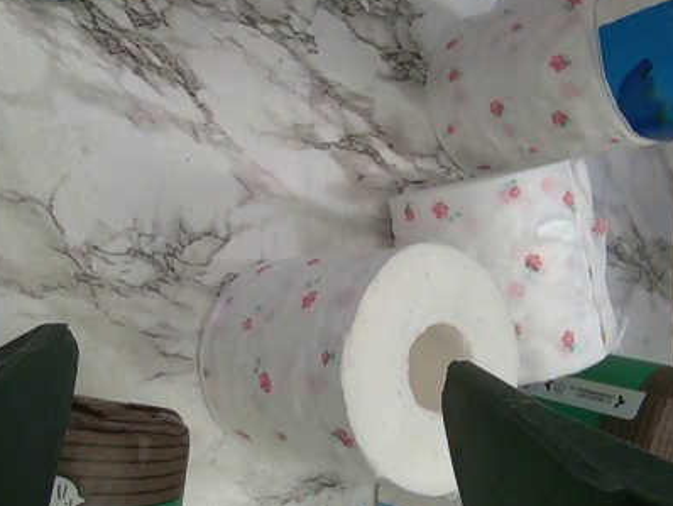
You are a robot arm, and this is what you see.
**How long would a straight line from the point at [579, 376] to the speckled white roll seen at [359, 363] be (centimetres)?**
around 25.8 cm

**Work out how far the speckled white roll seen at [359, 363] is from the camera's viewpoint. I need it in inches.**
around 10.0 in

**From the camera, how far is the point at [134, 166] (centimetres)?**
around 32.2 cm

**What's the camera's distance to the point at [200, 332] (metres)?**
around 0.338 m

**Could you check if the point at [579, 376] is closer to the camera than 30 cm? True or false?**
false

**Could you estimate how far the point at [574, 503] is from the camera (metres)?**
around 0.083 m

